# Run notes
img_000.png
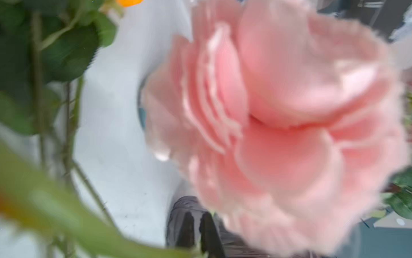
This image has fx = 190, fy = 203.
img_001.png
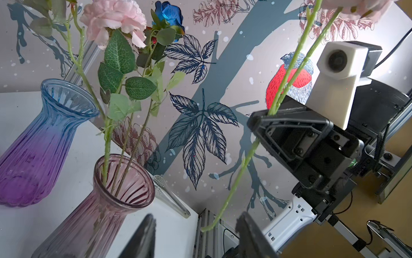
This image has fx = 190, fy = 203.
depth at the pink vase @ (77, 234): 28.2 centimeters
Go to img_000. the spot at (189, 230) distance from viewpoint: 8.2 centimeters
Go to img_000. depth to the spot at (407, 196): 27.7 centimeters
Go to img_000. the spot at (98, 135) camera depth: 19.3 centimeters
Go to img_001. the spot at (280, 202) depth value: 79.4 centimeters
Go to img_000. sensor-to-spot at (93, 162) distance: 18.6 centimeters
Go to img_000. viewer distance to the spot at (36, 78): 11.4 centimeters
